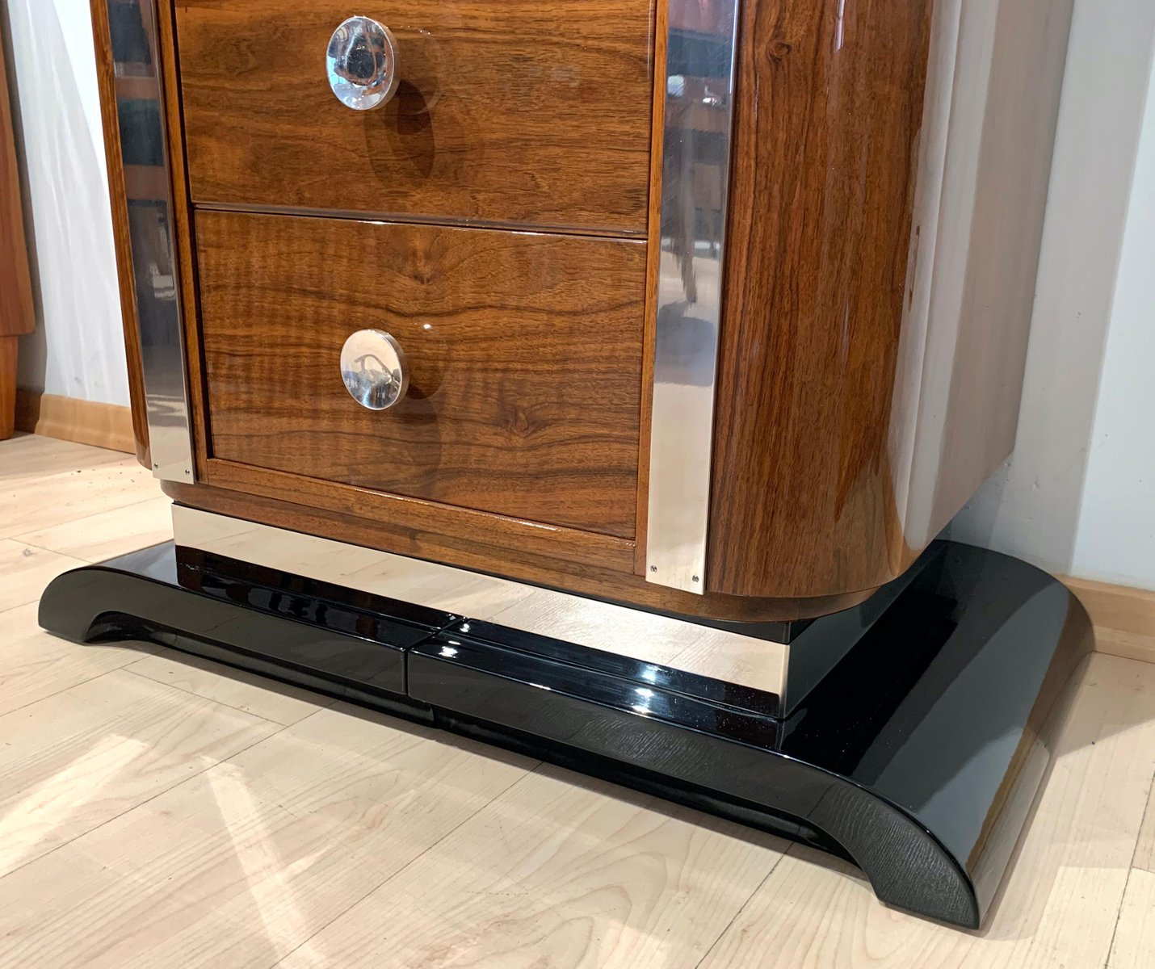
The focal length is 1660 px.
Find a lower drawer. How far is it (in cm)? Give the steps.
Position in the image: (459, 343)
Edge pixels: (203, 312), (636, 405)
Size in the image = sqrt((636 - 203)^2 + (405 - 312)^2) = 443 px
Physical size: about 25.5 cm
Depth = focal length * physical size / size in the image = 1660 * 25.5 / 443 = 95.6 cm
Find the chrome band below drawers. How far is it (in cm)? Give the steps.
Position in the image: (496, 601)
Edge pixels: (172, 523), (787, 666)
Size in the image = sqrt((787 - 172)^2 + (666 - 523)^2) = 631 px
Physical size: about 37.7 cm
Depth = focal length * physical size / size in the image = 1660 * 37.7 / 631 = 99.2 cm
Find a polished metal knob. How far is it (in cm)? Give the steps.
Position in the image: (362, 64)
Edge pixels: (359, 18), (365, 110)
Size in the image = sqrt((365 - 359)^2 + (110 - 18)^2) = 92 px
Physical size: about 5.1 cm
Depth = focal length * physical size / size in the image = 1660 * 5.1 / 92 = 92.0 cm
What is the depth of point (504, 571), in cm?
98.8
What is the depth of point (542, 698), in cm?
95.0
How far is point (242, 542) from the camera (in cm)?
109.5
